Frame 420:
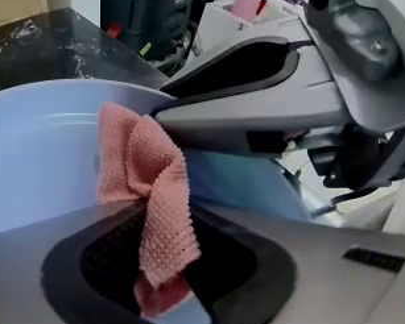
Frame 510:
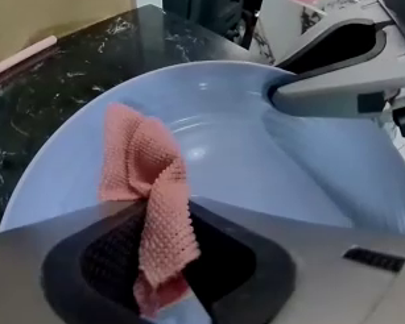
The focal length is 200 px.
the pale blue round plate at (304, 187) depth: 15.3 cm
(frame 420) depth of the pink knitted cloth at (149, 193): 10.7 cm
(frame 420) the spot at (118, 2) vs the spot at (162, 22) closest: the spot at (118, 2)
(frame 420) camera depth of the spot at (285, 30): 11.2 cm
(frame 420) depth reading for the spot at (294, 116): 8.3 cm
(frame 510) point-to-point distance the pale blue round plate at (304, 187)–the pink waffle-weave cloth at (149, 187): 11.4 cm
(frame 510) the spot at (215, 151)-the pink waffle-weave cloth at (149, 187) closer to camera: the pink waffle-weave cloth at (149, 187)
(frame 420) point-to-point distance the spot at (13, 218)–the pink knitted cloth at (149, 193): 8.8 cm
